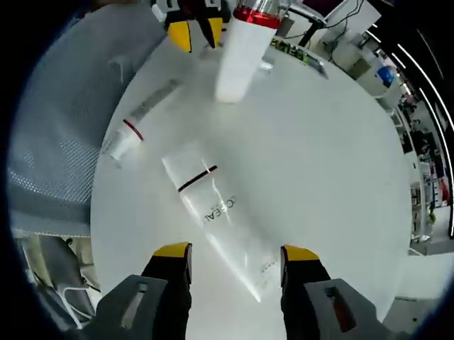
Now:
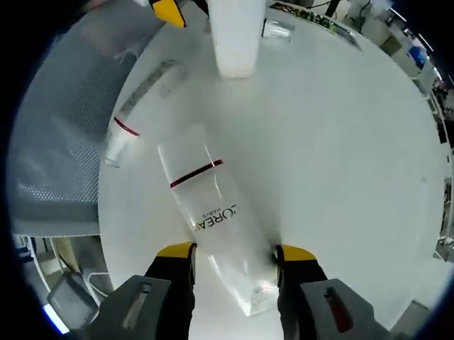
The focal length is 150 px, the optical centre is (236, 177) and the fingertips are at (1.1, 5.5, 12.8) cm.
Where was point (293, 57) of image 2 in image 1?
[274, 84]
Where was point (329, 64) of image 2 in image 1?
[302, 90]
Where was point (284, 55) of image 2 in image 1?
[267, 83]
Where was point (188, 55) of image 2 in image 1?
[186, 76]
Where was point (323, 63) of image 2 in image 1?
[297, 90]
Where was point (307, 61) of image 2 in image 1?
[284, 88]
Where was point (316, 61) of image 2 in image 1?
[291, 89]
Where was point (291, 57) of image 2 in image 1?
[272, 84]
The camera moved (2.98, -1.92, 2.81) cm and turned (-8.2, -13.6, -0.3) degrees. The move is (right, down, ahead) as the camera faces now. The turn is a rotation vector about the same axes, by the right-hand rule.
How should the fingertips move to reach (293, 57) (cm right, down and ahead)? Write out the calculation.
Match in image 1: (274, 84)
Lens distortion: too large to triangulate
Depth by eye ≈ 13.3 cm
Right of the camera ≈ 7.1 cm
Down from the camera ≈ -15.0 cm
Offset = (right, down, depth) - fingertips = (7.1, -15.0, 13.3) - (1.1, 5.5, 12.8) = (6.0, -20.5, 0.5) cm
Between the fingers? no
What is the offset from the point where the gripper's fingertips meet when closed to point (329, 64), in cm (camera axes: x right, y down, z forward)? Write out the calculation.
Match in image 1: (302, 90)
Lens distortion: too large to triangulate
Depth by eye ≈ 13.4 cm
Right of the camera ≈ 13.0 cm
Down from the camera ≈ -15.9 cm
Offset = (right, down, depth) - fingertips = (13.0, -15.9, 13.4) - (1.1, 5.5, 12.8) = (11.9, -21.4, 0.6) cm
Between the fingers? no
